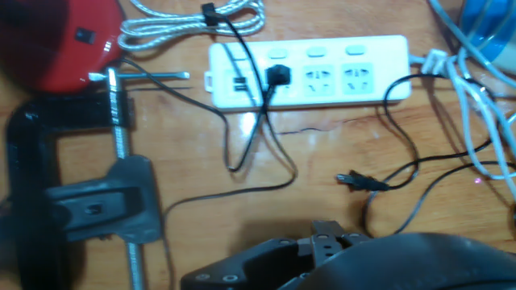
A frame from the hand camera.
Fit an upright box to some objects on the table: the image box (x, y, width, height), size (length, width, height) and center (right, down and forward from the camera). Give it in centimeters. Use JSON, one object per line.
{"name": "black power plug", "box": [337, 170, 53, 21], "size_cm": [6.0, 2.0, 1.7], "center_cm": [11.8, 4.4, 41.1]}

